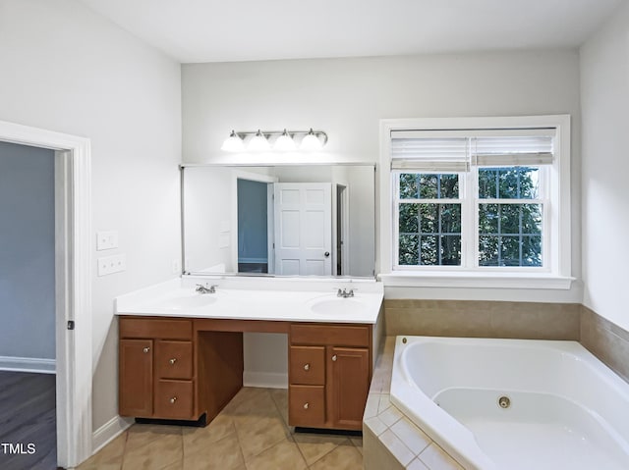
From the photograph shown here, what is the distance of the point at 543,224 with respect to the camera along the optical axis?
3236 millimetres

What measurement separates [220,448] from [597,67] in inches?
131

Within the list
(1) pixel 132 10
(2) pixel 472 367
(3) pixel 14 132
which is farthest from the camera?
(2) pixel 472 367

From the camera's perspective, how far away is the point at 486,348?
9.85 feet

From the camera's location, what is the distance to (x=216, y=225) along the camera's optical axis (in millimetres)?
3418

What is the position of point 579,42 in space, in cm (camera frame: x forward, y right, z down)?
(292, 180, -131)

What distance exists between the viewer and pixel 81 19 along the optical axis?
2334 mm

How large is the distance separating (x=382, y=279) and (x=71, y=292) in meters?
2.04

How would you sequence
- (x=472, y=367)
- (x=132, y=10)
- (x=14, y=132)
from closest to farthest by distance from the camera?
1. (x=14, y=132)
2. (x=132, y=10)
3. (x=472, y=367)

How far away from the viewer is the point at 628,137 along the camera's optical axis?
2363 mm

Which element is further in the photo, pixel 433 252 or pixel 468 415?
pixel 433 252

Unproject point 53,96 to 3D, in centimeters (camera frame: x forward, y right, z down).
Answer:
(216, -131, -70)

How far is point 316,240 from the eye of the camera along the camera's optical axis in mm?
3295

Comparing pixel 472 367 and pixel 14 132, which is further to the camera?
pixel 472 367

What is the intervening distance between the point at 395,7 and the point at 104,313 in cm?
246

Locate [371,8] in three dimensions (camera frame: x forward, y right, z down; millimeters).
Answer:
(2443, 327, -1291)

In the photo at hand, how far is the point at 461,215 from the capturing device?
3.32 meters

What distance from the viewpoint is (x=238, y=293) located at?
3.27 metres

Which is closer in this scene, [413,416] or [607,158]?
[413,416]

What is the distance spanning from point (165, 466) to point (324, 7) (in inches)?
106

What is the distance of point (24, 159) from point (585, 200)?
4412 millimetres

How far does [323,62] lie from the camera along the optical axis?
3.25 m

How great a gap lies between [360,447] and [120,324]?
5.41 ft
